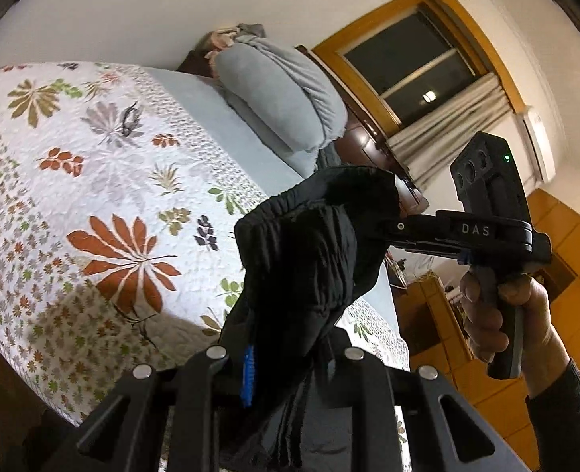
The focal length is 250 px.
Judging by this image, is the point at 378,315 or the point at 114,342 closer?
the point at 114,342

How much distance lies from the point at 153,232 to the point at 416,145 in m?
2.041

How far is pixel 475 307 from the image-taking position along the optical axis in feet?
0.512

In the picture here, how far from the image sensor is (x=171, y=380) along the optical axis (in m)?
0.064

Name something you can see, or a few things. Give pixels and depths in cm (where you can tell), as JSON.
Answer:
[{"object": "bed", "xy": [211, 106], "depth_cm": 91.1}, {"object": "wood-framed window", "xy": [411, 62]}, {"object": "beige curtain", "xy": [451, 118], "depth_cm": 159.1}, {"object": "black pants", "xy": [303, 265], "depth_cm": 9.7}]

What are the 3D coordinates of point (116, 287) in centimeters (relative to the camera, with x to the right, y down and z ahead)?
(-22.5, 6.4, 25.5)

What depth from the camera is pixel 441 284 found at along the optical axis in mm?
2201

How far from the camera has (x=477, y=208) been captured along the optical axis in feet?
0.570

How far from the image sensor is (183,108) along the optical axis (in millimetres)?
706

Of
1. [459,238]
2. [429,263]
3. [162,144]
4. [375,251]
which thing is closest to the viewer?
[459,238]

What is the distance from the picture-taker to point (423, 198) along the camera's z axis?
2053 millimetres

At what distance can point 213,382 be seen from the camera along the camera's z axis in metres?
0.064

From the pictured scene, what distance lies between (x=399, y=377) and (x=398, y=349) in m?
1.098

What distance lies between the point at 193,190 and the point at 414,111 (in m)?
2.178

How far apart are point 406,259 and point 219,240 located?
230.3 cm

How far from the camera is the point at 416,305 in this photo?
224.2 cm

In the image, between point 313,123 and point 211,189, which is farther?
point 313,123

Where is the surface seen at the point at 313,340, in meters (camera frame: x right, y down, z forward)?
(0.010, 0.042, 0.093)
